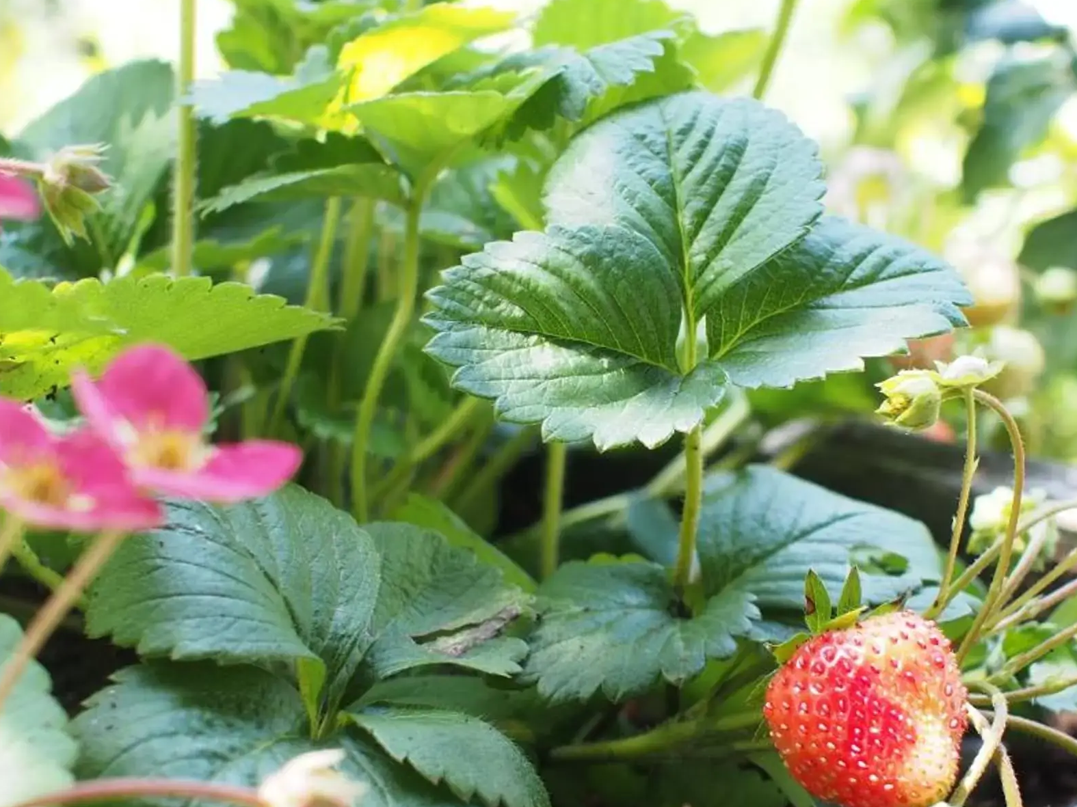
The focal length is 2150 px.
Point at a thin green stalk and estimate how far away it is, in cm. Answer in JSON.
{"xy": [386, 352], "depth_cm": 37.4}
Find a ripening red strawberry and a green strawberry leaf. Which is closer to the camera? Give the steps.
Ripening red strawberry: at (872, 715), depth ≈ 30.2 cm
Green strawberry leaf: at (677, 278), depth ≈ 34.8 cm
Depths: 30.2 < 34.8
Closer to the camera: ripening red strawberry
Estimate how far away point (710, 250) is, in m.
0.347
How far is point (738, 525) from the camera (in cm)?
37.7
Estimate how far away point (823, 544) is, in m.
0.370
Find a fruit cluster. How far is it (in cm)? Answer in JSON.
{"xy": [930, 702], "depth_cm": 30.5}
